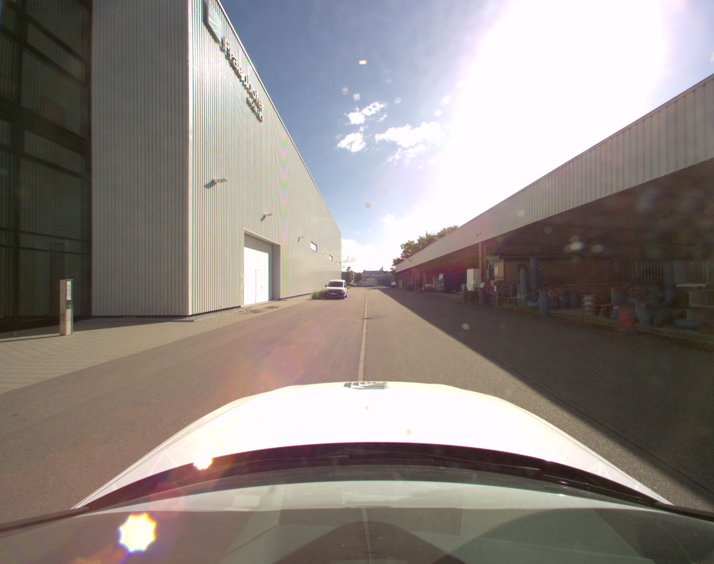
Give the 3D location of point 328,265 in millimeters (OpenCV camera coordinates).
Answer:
(-5913, -2590, 46874)

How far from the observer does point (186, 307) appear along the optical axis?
407 inches

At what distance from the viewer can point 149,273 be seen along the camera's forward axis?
10414 mm

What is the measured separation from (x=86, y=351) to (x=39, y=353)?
776mm

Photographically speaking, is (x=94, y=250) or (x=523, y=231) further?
(x=523, y=231)

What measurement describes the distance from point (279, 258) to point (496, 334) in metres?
17.7

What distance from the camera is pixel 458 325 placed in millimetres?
8787

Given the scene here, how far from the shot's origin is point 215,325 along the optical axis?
9.05m

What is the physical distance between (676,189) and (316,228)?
104 ft

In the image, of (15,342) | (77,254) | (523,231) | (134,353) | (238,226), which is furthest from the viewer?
(523,231)

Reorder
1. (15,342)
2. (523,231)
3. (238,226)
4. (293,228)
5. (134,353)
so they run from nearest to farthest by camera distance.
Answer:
(134,353) < (15,342) < (238,226) < (523,231) < (293,228)

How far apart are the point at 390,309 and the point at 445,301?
5382 mm

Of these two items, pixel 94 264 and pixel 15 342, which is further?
pixel 94 264

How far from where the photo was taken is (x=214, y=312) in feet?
40.2

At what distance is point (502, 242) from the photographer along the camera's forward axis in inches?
979

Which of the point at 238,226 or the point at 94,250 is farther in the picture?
the point at 238,226

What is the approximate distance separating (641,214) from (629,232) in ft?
16.7

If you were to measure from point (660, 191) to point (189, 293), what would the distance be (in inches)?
799

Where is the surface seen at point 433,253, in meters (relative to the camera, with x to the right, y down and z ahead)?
(7.95, -2.97, 29.59)

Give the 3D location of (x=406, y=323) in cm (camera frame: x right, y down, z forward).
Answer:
(162, 154, 979)

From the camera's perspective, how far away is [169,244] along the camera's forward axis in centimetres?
1036

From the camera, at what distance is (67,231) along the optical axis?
1045 centimetres

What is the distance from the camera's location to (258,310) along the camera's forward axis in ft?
46.1
